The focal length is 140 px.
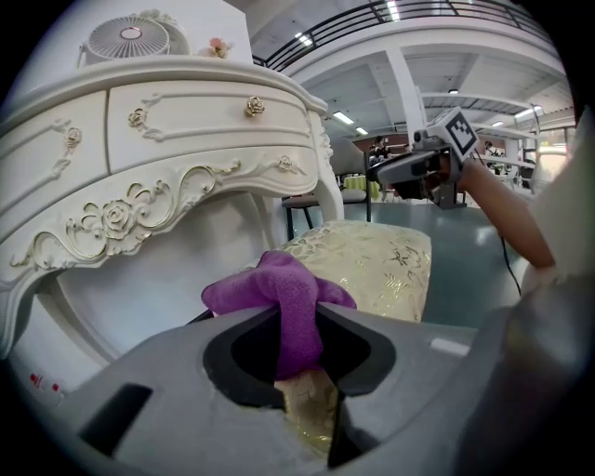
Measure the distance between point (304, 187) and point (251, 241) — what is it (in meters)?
0.506

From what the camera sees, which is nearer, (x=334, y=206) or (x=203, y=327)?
(x=203, y=327)

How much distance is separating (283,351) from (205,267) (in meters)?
0.605

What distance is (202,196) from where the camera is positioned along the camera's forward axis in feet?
0.516

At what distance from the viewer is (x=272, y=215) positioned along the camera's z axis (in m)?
0.712

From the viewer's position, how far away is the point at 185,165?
0.445ft

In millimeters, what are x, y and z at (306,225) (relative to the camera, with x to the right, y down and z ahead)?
(72, -82, 1129)

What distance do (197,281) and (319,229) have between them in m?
0.566

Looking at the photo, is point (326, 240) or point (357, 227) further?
point (357, 227)

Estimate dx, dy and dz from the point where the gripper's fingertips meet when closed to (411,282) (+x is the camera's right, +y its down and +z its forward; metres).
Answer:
(0.122, 0.000, 0.021)

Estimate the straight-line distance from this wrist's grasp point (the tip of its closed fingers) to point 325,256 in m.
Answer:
0.104

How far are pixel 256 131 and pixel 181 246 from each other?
522 millimetres

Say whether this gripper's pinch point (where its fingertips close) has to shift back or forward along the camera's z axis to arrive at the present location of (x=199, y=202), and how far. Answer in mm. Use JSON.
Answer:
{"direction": "forward", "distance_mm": 49}

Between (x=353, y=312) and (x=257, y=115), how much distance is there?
287 mm

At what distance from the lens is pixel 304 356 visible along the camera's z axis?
0.083 m

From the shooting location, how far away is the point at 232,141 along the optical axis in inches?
6.84

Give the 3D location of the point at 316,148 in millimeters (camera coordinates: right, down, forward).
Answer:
(53, -240, 348)

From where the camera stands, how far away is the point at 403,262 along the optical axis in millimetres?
157

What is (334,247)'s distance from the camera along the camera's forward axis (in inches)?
8.78

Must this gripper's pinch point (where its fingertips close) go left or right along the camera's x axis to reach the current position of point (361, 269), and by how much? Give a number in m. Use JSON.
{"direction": "right", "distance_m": 0.071}

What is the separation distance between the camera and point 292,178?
0.255m

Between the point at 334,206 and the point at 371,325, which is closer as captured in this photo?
the point at 371,325

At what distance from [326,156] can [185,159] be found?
35.5cm

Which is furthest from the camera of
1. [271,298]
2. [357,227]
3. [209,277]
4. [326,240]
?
[209,277]

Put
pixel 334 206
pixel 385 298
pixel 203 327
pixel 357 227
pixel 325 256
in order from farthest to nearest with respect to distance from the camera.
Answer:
pixel 334 206 → pixel 357 227 → pixel 325 256 → pixel 385 298 → pixel 203 327

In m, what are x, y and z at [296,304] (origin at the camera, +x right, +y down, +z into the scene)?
(-0.001, 0.049, 0.094)

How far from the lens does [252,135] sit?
190 mm
